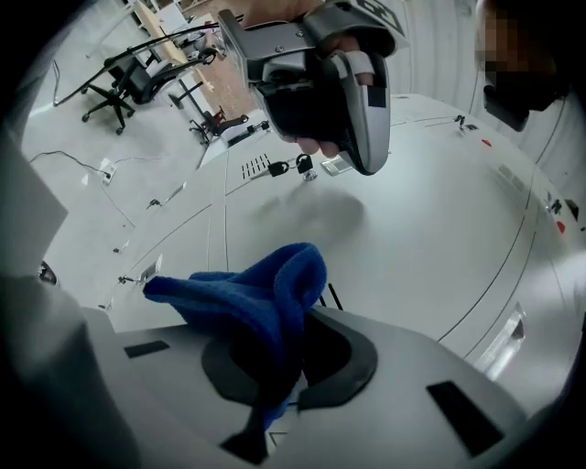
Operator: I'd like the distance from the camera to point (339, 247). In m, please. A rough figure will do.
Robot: 0.12
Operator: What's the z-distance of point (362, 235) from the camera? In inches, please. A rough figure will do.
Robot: 5
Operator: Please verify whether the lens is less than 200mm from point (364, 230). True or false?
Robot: true
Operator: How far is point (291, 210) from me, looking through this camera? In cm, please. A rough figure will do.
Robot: 16
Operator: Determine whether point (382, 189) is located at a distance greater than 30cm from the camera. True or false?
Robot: false
